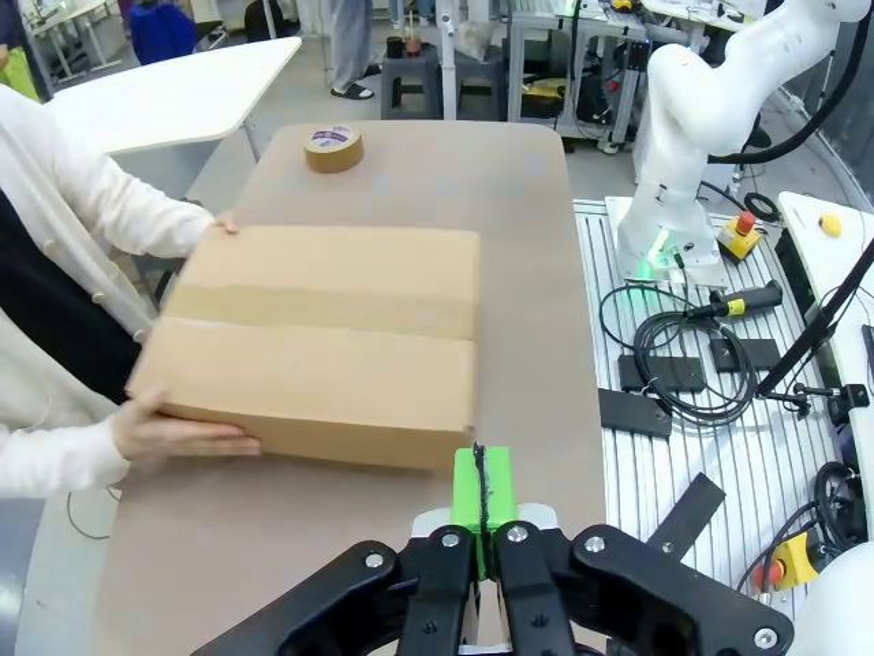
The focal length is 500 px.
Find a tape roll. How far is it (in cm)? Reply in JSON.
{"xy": [335, 146], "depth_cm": 83.3}
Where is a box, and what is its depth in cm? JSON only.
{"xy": [322, 340], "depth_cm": 47.9}
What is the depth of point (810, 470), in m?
0.642
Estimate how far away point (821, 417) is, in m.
0.694
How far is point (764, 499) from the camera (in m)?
0.629
